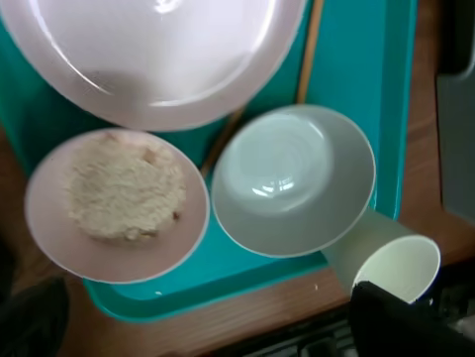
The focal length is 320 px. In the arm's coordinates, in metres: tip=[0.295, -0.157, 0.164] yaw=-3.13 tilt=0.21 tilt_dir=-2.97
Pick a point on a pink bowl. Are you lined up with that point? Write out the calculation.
Pink bowl: pixel (101, 262)
Spot straight below the gripper: (169, 148)
Gap right in the image ≈ -0.055 m
Gap up in the image ≈ -0.092 m
Image right, in the arm's axes = (cos(yaw), sin(yaw)) = (cos(-3.13), sin(-3.13)) = (-1.000, -0.012)
Image up, in the arm's axes = (-sin(yaw), cos(yaw)) = (0.012, -1.000)
Move = gap right × image right + gap up × image up = -0.055 × (-1.000, -0.012) + (-0.092) × (0.012, -1.000) = (0.054, 0.093) m
Goal = tip + move = (0.295, -0.157) + (0.054, 0.093) = (0.349, -0.064) m
Length of the move = √(0.054² + 0.093²) = 0.108 m
Lined up (within 0.02 m)? 0.108 ≥ 0.02, so no
